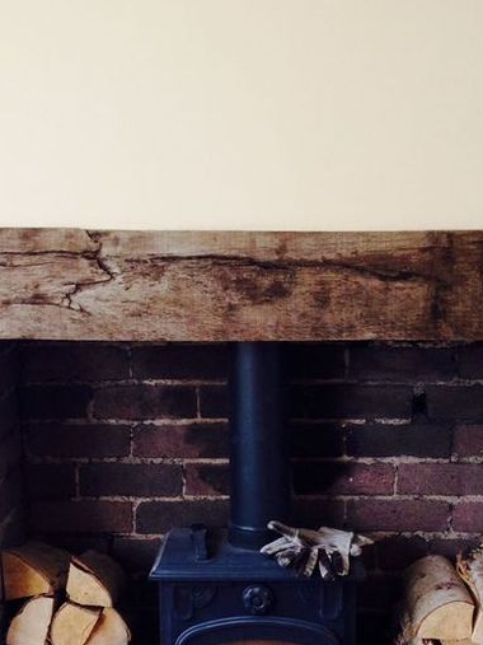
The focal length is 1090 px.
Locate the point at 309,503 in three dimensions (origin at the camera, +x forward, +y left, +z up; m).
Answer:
(2.59, -0.16, -0.43)

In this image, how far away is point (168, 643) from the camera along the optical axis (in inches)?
90.8

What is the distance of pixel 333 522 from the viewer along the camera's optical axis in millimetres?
2589

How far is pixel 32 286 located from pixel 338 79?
0.71 m

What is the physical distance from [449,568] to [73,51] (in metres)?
1.38

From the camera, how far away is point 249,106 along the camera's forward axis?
214cm

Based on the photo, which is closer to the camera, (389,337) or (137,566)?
(389,337)

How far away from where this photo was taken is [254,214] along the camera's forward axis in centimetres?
215

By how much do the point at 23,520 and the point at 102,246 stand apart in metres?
0.82

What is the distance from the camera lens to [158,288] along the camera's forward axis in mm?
2153

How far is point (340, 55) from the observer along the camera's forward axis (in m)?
2.12

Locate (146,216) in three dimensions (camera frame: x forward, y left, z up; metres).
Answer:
(2.16, 0.18, 0.20)

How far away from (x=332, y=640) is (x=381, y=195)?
3.09 ft

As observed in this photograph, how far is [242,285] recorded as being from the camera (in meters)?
2.15

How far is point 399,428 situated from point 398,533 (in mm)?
261

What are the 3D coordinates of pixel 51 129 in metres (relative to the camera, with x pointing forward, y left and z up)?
(2.16, 0.37, 0.37)

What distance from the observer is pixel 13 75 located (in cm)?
215

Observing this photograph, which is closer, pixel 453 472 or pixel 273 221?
pixel 273 221

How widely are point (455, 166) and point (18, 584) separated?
128 centimetres

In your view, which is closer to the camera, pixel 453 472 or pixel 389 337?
pixel 389 337

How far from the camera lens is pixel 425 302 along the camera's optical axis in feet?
7.03
